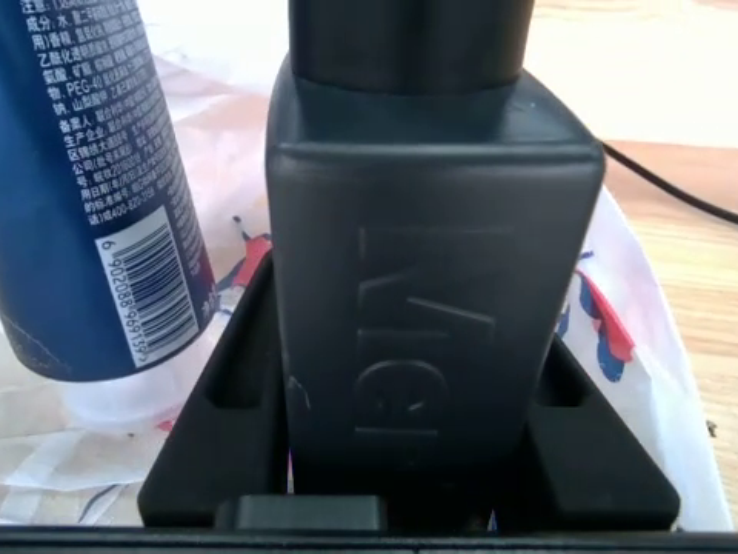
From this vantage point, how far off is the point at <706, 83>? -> 38.1cm
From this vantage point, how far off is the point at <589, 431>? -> 7.9cm
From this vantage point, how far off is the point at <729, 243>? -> 25.8cm
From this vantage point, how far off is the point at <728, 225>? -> 27.6cm
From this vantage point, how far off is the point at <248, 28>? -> 19.4cm
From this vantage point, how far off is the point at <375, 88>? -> 6.1cm
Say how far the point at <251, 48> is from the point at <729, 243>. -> 24.5cm
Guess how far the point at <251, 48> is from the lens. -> 19.8cm
